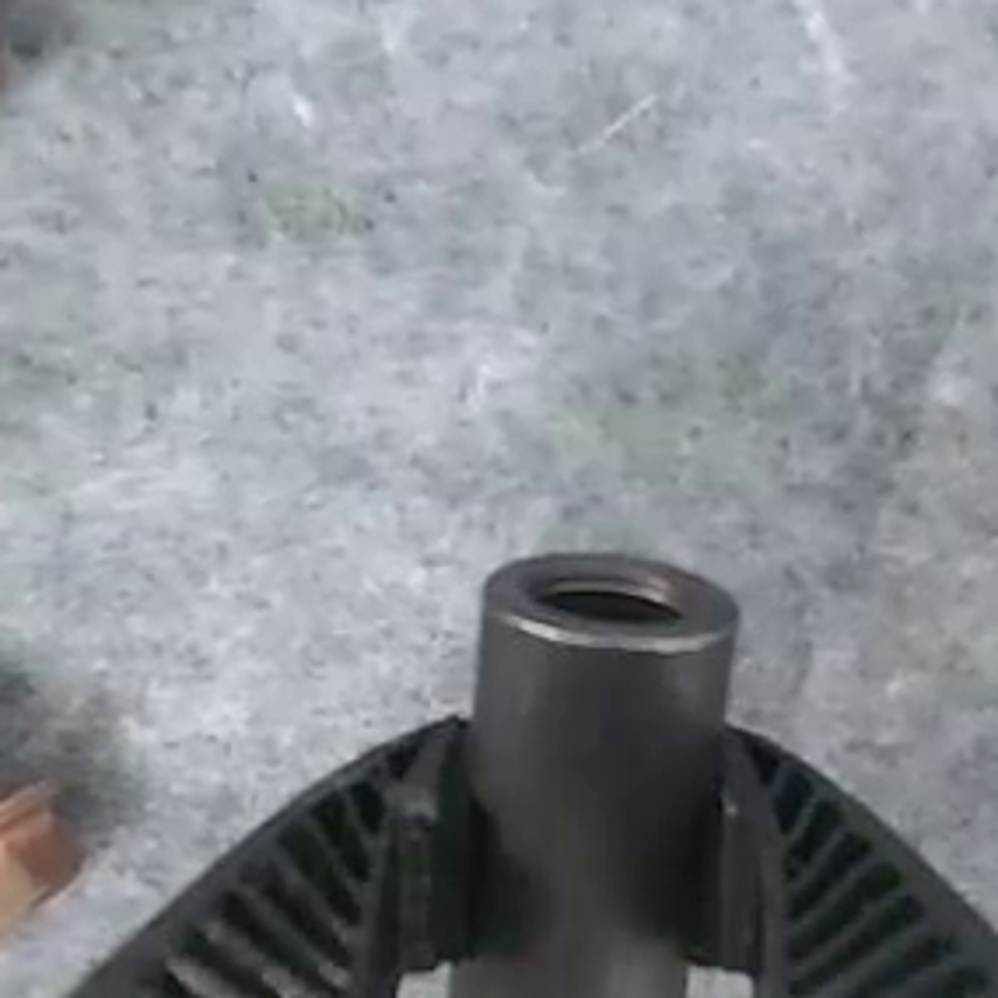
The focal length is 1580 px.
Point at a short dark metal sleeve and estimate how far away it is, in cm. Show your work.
Pixel: (604, 667)
Opposite edges: (478, 805), (701, 829)
Size in the image = sqrt((701 - 478)**2 + (829 - 805)**2) = 224 px
Real size ~ 1.7 cm
Distance = focal length * real size / size in the image = 1580 * 1.7 / 224 = 12.0 cm
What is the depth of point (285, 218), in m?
0.147
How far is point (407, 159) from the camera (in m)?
0.146
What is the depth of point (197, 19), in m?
0.145
